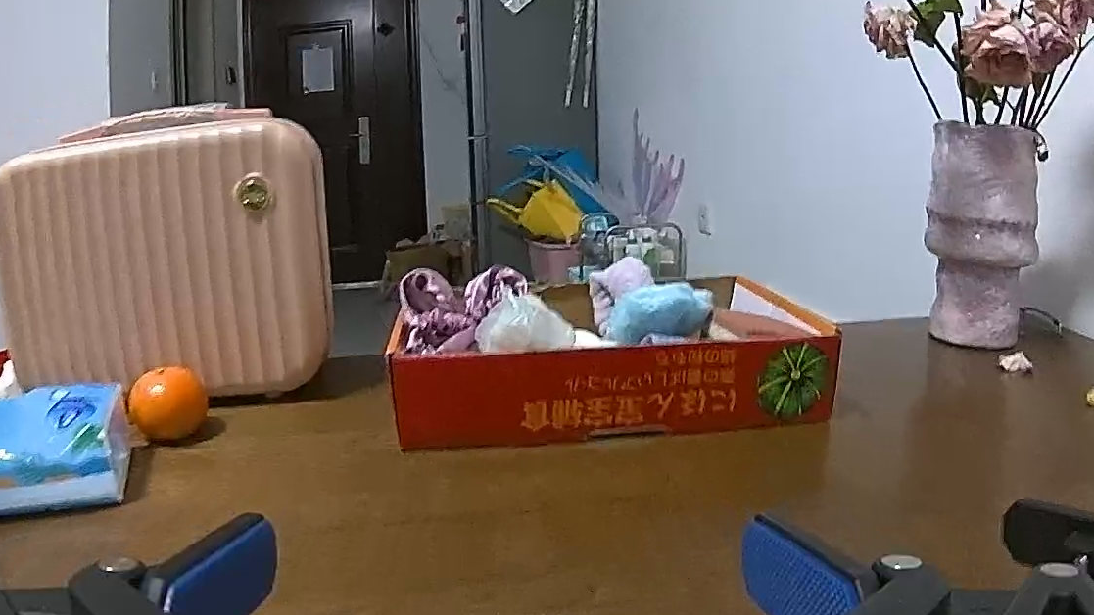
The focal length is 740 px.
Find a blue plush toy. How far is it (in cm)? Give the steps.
Position in the image: (675, 309)
Opposite edges: (606, 319), (712, 304)
Size in pixels = √((712 − 606)² + (319 − 304)²) = 107 px
True size ≈ 8.9 cm
Distance = focal length × true size ÷ size in pixels = 740 × 8.9 ÷ 107 = 61.6 cm
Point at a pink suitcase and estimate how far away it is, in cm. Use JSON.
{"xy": [164, 234], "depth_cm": 55.6}
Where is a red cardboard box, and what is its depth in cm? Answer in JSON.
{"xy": [457, 398], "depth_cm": 50.2}
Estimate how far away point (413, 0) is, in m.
4.551
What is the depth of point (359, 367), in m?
0.705
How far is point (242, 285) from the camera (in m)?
0.580
